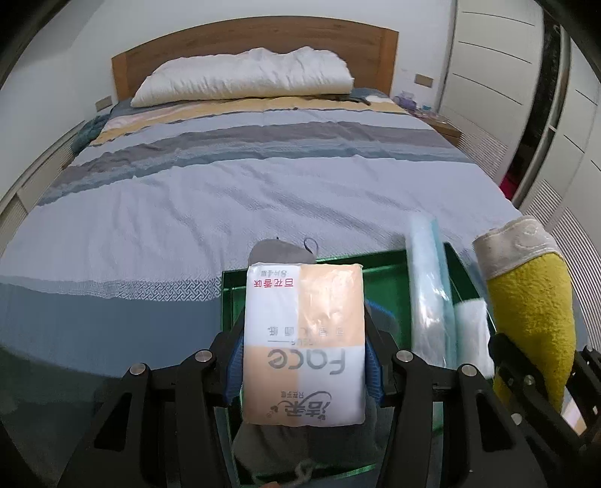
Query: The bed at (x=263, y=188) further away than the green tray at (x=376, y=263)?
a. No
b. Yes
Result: b
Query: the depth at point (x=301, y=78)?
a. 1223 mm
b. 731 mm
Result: b
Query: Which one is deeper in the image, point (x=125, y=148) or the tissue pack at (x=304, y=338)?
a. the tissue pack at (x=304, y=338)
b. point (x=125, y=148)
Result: b
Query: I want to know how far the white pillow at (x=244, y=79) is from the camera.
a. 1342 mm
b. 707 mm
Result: b
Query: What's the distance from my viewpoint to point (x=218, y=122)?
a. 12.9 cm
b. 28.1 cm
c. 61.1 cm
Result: c
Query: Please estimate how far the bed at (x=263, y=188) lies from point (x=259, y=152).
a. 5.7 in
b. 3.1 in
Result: a
